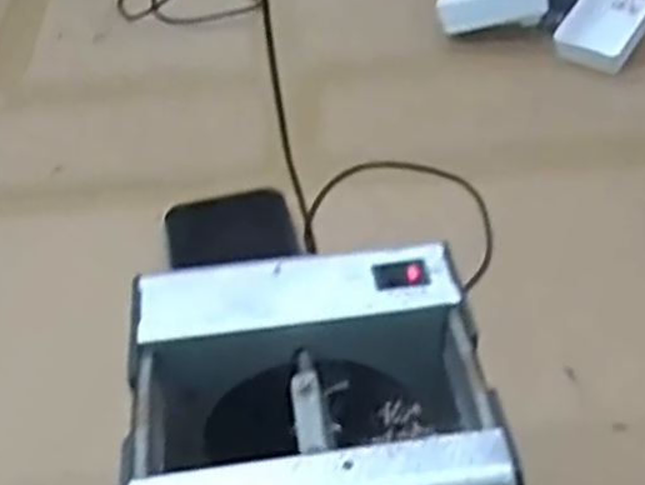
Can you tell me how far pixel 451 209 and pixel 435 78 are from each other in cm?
16.7

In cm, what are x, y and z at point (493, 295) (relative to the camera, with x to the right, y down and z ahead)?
(10.1, 3.1, 55.8)

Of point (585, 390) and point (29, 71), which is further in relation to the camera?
point (29, 71)

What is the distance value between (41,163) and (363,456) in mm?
452

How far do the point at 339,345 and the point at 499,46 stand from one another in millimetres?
472

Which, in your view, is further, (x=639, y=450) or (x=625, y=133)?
(x=625, y=133)

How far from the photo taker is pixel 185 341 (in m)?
0.35

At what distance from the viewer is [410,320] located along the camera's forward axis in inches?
14.18

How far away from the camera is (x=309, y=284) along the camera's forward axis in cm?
36.6

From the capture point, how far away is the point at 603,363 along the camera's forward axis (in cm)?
51.6

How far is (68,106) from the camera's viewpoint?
29.40 inches

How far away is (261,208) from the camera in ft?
2.03

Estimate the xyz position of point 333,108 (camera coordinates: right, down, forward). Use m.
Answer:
(0.008, -0.102, 0.725)

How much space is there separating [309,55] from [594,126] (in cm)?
23.2

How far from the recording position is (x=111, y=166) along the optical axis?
2.226 ft

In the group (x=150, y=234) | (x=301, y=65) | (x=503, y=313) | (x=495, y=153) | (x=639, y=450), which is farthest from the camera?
(x=301, y=65)

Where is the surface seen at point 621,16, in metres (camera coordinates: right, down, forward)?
(0.240, -0.181, 0.749)

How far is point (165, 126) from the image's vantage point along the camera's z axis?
0.70 m

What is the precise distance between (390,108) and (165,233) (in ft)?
0.70

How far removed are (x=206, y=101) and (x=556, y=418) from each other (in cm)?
37.1

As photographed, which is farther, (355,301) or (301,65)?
(301,65)

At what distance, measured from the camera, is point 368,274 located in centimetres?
36.9

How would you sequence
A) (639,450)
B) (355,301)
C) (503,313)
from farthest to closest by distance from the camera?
(503,313)
(639,450)
(355,301)
